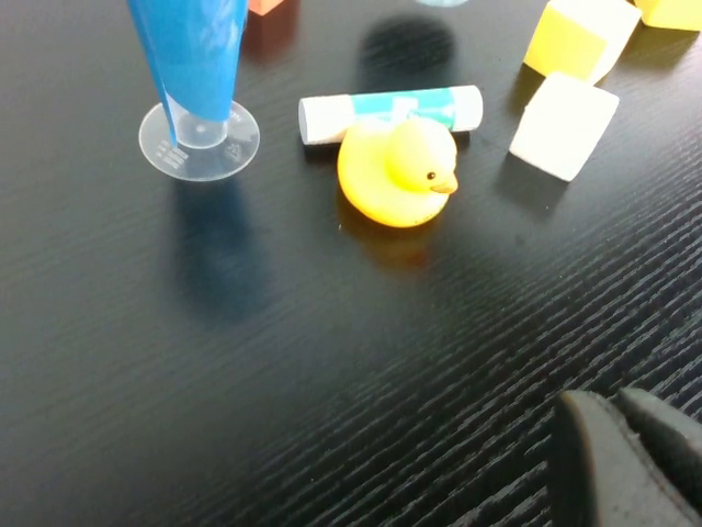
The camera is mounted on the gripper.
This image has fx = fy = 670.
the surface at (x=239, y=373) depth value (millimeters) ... 242
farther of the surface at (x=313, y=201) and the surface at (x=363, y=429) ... surface at (x=313, y=201)
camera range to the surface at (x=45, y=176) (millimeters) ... 284
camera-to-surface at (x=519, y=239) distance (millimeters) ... 294
